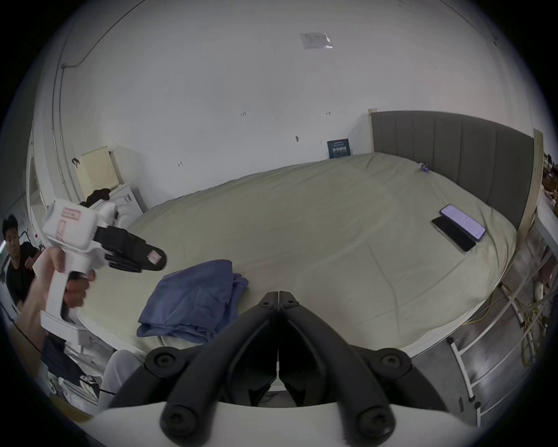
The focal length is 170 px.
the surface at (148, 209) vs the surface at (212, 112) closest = surface at (212, 112)
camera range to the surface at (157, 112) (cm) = 92
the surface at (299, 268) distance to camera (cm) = 34
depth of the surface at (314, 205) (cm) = 54
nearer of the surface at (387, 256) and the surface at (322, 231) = surface at (387, 256)
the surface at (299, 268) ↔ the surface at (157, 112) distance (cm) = 159
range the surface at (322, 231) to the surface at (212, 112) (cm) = 119
